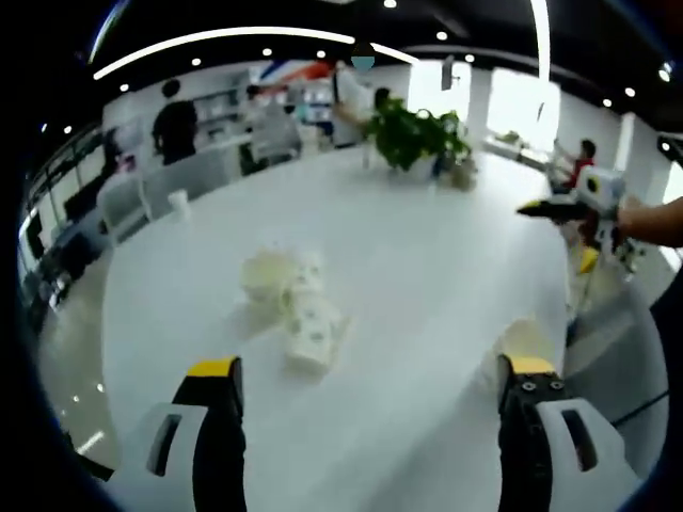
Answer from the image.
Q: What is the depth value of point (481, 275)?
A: 40.0 centimetres
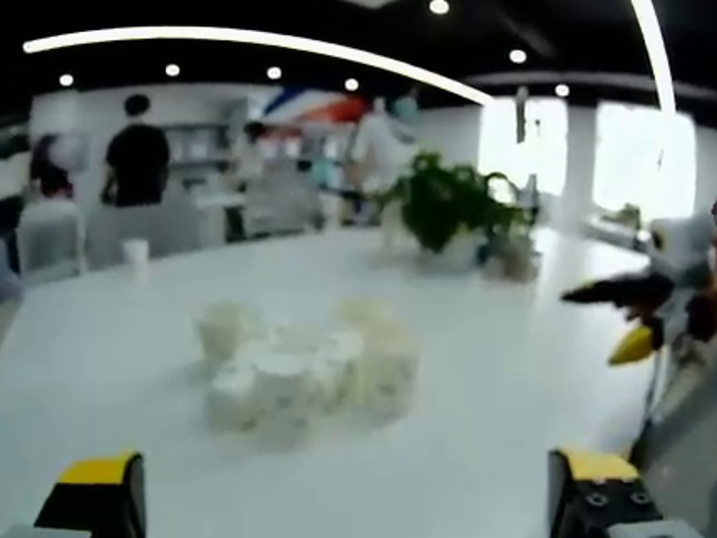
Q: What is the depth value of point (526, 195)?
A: 228.8 centimetres
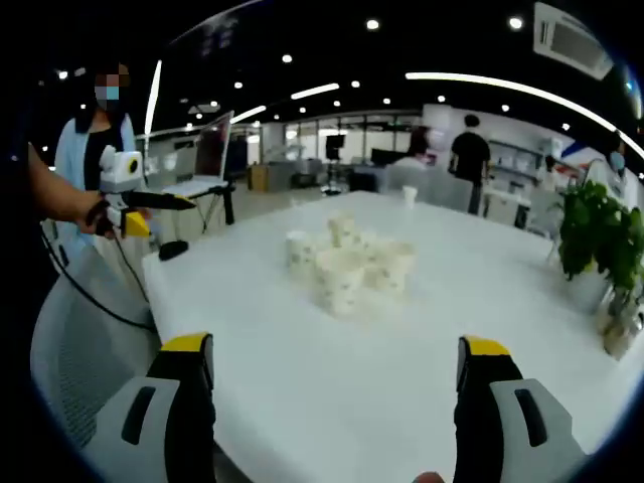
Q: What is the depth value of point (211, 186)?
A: 57.6 centimetres
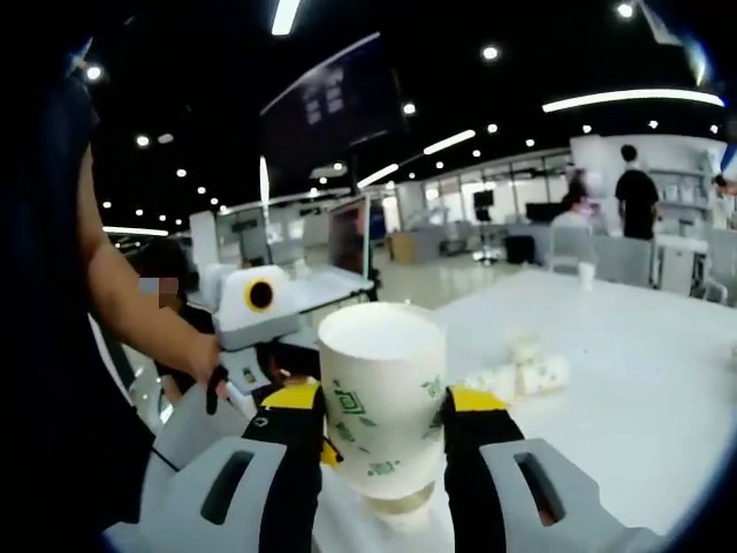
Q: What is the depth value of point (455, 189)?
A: 522.3 centimetres
